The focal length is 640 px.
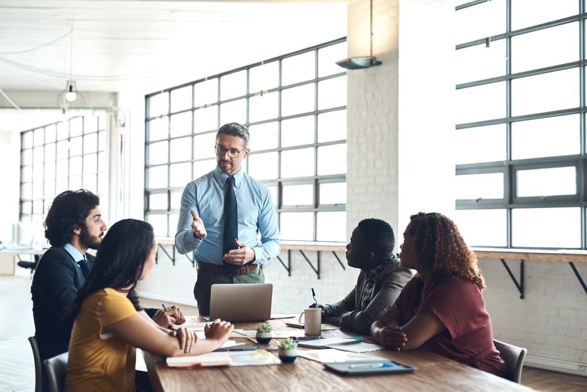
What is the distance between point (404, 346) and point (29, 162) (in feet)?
46.2

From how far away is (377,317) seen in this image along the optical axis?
263 cm

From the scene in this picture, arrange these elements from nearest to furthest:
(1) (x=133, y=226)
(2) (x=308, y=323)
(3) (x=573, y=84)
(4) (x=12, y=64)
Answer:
(1) (x=133, y=226) < (2) (x=308, y=323) < (3) (x=573, y=84) < (4) (x=12, y=64)

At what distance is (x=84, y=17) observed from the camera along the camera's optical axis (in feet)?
22.7

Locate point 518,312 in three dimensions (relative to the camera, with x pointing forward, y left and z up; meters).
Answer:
(5.26, -1.86, -0.96)

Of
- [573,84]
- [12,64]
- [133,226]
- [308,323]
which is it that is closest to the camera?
[133,226]

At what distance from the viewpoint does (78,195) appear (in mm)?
2705

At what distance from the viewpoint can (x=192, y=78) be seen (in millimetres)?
9664

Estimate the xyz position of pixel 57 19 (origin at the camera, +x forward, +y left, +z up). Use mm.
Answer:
(6965, 2584, 1940)

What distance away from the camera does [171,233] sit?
33.4 feet

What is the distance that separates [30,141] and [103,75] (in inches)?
232

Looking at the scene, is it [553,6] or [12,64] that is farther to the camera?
[12,64]

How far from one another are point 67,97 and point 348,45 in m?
3.64

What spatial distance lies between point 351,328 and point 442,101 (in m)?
3.73

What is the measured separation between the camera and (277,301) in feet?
25.6

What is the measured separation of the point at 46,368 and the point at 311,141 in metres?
6.10

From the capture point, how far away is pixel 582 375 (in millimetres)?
4848

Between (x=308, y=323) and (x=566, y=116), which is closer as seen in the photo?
(x=308, y=323)

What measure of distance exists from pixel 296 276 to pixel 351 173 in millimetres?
1942

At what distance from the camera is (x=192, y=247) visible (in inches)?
131

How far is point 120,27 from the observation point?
730cm

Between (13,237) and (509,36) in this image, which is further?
(13,237)

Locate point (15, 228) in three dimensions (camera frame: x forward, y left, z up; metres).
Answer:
(12.20, 5.34, -0.63)
